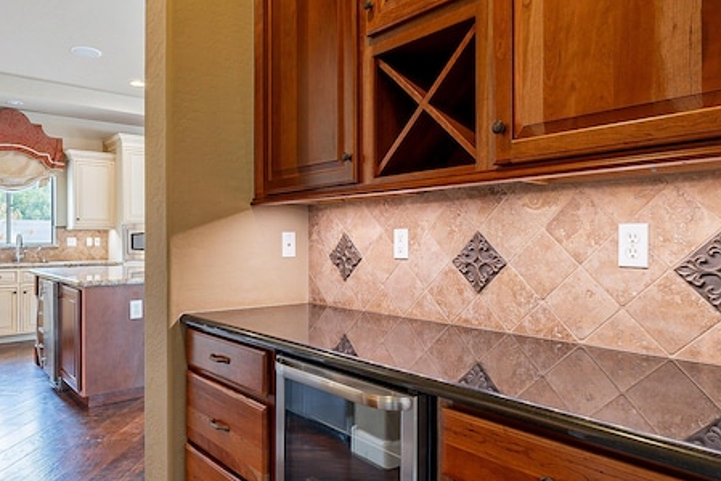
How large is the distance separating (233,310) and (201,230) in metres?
0.36

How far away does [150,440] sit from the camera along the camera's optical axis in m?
2.20

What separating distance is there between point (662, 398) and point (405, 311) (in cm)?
103

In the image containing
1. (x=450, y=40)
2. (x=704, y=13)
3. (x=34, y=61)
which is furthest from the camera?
(x=34, y=61)

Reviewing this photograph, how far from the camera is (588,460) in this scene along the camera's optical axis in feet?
3.07

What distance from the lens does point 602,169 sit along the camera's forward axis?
48.9 inches

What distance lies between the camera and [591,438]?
92cm

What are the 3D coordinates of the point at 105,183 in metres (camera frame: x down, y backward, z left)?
(-0.75, -6.76, 3.34)

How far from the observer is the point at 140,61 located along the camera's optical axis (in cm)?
523

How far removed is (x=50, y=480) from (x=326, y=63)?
2438mm

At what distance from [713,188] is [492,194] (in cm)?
59

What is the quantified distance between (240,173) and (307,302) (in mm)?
663

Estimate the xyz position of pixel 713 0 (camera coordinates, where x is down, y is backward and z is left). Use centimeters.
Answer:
(-45, -106, -66)

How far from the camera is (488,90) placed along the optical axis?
1406 millimetres

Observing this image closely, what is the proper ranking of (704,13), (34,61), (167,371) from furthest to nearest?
(34,61), (167,371), (704,13)

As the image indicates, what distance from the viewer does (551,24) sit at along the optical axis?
1286 millimetres

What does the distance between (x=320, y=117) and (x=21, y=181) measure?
5.89m

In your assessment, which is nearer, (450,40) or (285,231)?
(450,40)

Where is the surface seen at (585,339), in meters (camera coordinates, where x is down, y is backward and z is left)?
(0.27, -1.53, -0.62)

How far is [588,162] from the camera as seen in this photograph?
124 cm

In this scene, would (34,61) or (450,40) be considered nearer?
(450,40)

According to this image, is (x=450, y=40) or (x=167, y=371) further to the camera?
(x=167, y=371)

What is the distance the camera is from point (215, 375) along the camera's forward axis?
1895 mm
